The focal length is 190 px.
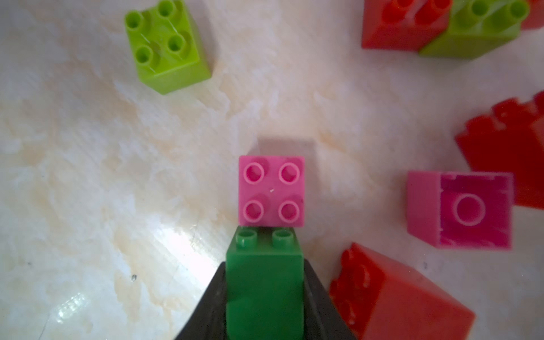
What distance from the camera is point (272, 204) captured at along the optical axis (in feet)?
0.291

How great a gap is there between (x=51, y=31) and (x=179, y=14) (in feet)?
0.303

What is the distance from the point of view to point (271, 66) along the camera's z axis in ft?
0.361

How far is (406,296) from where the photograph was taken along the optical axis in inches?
3.02

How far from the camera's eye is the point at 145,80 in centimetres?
9.4

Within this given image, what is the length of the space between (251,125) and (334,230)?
0.242ft

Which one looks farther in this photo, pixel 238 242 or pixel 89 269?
pixel 89 269

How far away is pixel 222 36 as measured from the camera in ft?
0.365

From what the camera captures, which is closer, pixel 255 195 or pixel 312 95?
pixel 255 195

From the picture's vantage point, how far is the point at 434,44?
9.7 centimetres

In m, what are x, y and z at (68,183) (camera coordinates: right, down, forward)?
(-0.118, 0.011, 0.114)

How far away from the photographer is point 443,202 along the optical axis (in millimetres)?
87

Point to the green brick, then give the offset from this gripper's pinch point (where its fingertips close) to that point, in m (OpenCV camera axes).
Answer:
[265, 282], offset (0.000, -0.005, -0.017)

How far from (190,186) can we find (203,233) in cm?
2.6

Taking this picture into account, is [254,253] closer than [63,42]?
Yes

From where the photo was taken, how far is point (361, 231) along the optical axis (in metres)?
0.108

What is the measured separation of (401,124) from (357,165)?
1.31 inches

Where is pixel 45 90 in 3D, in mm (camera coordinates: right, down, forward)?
(-133, -41, 115)
